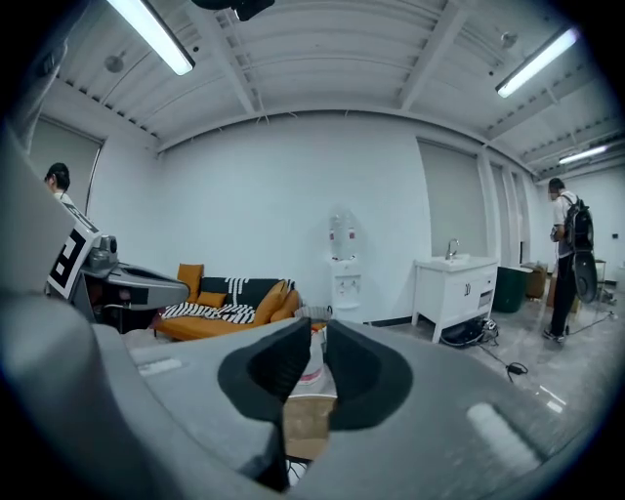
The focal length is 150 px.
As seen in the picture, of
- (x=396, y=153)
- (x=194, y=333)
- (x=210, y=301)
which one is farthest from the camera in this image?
(x=396, y=153)

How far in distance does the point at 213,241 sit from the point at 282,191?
1068mm

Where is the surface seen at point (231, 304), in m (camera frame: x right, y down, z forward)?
(-0.960, 0.685, 1.490)

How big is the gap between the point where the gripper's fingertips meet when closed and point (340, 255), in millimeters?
1323

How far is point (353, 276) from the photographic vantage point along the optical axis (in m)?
1.310

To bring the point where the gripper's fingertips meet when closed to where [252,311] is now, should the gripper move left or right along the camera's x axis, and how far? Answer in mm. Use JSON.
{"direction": "left", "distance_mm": 647}

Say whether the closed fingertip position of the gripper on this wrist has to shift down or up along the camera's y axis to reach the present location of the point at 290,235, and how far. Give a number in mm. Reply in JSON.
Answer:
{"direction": "up", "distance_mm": 149}

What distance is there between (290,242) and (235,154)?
138.2 centimetres

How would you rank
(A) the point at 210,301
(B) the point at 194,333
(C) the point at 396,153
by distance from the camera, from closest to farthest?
(B) the point at 194,333 → (A) the point at 210,301 → (C) the point at 396,153

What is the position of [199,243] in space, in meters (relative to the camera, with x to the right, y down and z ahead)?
(-1.515, -0.011, 1.637)

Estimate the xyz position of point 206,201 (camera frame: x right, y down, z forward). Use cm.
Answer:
(-142.7, -56.0, 163.2)

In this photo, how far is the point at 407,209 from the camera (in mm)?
1572

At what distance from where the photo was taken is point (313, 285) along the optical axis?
1.608m

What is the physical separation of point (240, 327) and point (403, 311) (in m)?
1.806

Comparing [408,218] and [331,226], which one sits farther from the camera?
[408,218]

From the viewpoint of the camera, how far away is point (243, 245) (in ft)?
5.327

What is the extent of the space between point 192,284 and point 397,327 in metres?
2.581

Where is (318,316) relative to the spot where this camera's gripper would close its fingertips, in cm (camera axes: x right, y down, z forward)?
(3.8, 68.2, 129.9)

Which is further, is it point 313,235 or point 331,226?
point 313,235

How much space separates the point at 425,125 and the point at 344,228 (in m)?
2.155

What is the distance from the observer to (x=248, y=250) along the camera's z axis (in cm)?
162.3

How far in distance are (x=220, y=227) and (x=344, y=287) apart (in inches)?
62.89

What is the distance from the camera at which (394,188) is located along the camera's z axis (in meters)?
1.572

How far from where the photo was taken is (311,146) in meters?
1.588

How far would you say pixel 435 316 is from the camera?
1.199 m

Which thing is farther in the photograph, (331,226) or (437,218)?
(437,218)

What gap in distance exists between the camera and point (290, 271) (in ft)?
5.296
